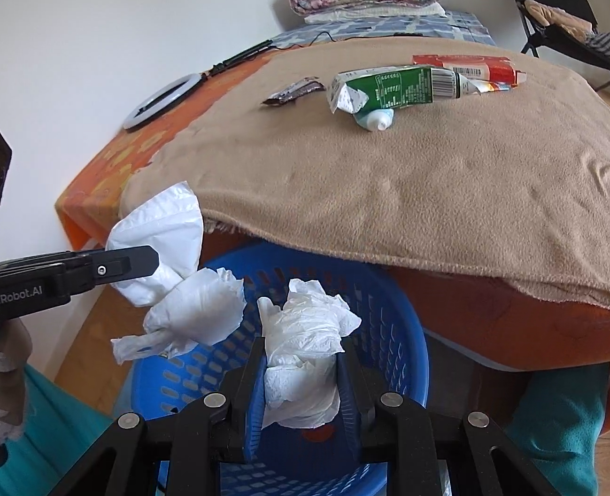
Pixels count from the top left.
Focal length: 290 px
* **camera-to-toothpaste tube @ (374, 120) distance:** 22.7 cm
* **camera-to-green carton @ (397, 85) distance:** 21.5 cm
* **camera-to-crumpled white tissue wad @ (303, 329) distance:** 11.3 cm
